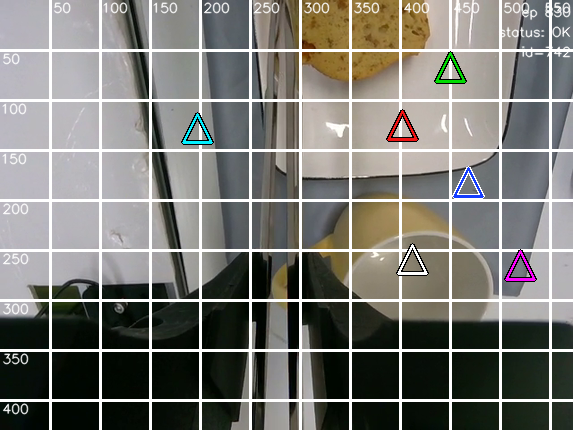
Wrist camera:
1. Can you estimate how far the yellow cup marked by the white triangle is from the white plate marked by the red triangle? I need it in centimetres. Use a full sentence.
The white plate marked by the red triangle and the yellow cup marked by the white triangle sit about 8.9 centimetres from each other.
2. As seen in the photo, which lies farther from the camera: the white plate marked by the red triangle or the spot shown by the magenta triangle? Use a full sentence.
From the camera's viewpoint, the farther of the white plate marked by the red triangle and the spot shown by the magenta triangle is the spot shown by the magenta triangle.
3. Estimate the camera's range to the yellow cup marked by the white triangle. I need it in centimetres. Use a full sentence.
The depth of the yellow cup marked by the white triangle is 23.5 centimetres.
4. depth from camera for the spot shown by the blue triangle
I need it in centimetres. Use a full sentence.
The distance between the camera and the spot shown by the blue triangle comes out to 25.8 centimetres.
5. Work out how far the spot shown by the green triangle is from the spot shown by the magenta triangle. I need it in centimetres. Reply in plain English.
Straight-line distance, the spot shown by the green triangle to the spot shown by the magenta triangle: 16.4 centimetres.
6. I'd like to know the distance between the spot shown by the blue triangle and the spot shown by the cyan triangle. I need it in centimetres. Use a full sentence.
The spot shown by the blue triangle and the spot shown by the cyan triangle are 20.3 centimetres apart.
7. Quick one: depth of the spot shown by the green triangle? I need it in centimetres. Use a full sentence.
As far as I can tell, the spot shown by the green triangle is 21.9 centimetres from the camera.
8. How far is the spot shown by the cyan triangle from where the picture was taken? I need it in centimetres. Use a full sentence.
The spot shown by the cyan triangle has a depth from the camera of 25.5 centimetres.
